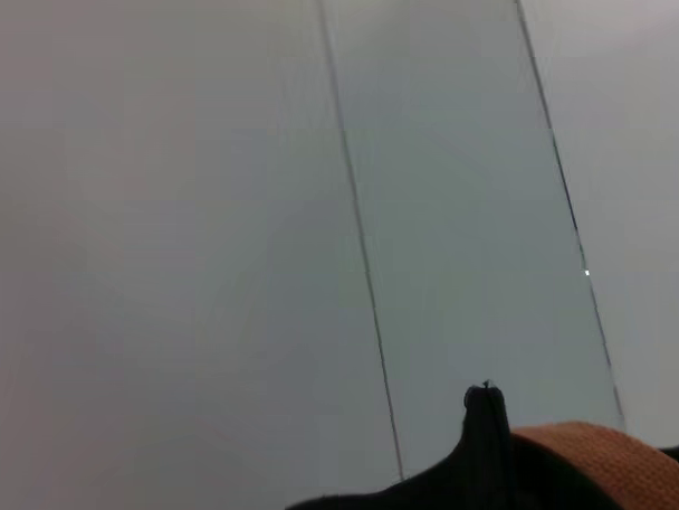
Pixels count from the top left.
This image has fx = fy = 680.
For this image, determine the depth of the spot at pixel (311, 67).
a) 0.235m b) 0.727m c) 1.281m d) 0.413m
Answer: b
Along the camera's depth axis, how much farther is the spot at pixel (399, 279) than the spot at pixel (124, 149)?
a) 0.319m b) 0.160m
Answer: b
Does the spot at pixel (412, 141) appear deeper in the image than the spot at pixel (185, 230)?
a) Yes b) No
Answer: a
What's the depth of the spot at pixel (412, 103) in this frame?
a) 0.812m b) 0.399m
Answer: a
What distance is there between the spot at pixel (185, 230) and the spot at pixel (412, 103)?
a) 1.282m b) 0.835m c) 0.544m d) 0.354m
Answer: d
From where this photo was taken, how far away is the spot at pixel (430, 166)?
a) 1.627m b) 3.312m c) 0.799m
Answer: c
